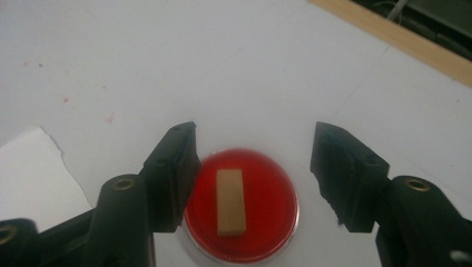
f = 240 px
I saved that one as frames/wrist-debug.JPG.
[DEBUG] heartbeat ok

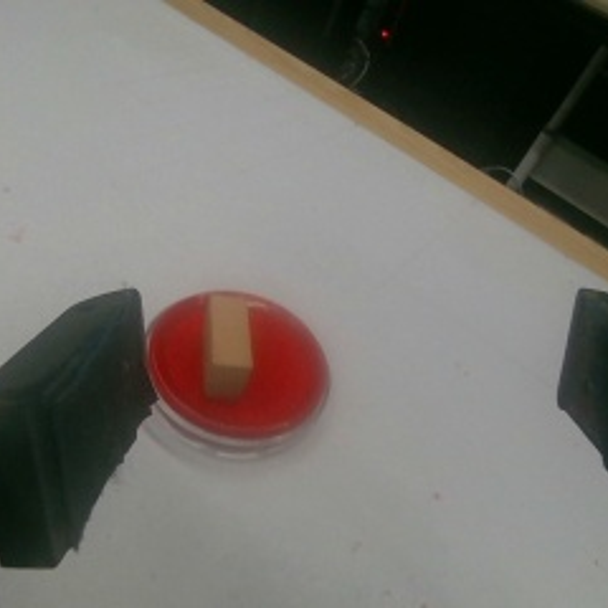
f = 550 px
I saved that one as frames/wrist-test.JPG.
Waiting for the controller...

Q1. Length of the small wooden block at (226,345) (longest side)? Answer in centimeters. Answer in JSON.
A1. {"estimate_cm": 4.1}

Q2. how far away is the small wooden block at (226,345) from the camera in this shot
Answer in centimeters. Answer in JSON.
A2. {"estimate_cm": 20.2}

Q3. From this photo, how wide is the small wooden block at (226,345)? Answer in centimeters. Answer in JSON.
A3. {"estimate_cm": 1.7}

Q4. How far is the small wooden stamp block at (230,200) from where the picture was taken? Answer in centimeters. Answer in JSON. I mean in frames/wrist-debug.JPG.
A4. {"estimate_cm": 13.5}

